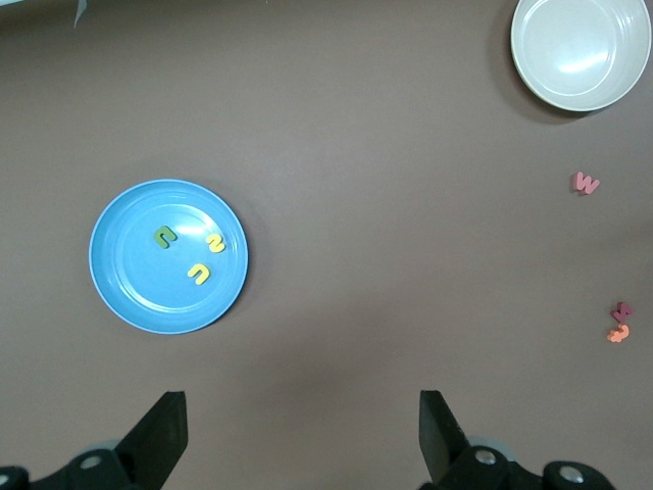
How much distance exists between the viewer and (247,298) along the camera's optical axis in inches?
21.01

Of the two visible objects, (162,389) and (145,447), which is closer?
(145,447)

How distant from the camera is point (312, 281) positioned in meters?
0.539

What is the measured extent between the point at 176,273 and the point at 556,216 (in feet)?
1.751

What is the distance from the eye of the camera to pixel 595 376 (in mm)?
577

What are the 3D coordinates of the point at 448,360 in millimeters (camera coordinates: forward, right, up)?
(559, 168, -158)

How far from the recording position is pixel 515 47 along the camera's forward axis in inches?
20.80

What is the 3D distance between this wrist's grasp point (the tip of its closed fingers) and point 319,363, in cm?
39.3

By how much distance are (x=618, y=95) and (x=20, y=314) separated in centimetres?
85.6

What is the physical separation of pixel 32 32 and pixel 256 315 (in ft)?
1.510

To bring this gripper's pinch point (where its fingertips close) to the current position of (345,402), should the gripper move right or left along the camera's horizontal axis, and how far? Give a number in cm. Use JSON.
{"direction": "right", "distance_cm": 3.2}

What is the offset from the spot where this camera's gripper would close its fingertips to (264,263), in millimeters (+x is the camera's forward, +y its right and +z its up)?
(369, -77, 43)

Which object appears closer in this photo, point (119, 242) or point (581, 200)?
point (119, 242)

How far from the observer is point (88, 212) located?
1.684 feet

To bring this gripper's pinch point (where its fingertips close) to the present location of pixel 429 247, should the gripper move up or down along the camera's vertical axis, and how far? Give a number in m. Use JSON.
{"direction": "up", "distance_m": 0.065}

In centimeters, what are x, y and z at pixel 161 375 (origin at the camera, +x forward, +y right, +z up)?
(52.9, -22.6, -16.9)

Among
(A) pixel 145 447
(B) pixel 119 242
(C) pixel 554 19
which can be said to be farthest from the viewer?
(C) pixel 554 19

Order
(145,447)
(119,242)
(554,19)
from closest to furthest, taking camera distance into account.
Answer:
(145,447) < (119,242) < (554,19)

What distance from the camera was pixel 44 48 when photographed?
500 millimetres

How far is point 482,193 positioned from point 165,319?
18.18 inches

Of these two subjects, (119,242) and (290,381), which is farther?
(290,381)

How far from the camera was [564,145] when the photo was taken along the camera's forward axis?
1.832ft

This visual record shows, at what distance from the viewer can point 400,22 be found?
0.533 metres

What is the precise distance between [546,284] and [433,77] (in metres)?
0.334

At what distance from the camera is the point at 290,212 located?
53.3 centimetres

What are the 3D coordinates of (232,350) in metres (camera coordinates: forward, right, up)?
(0.535, -0.132, -0.137)

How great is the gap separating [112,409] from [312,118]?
47.4 centimetres
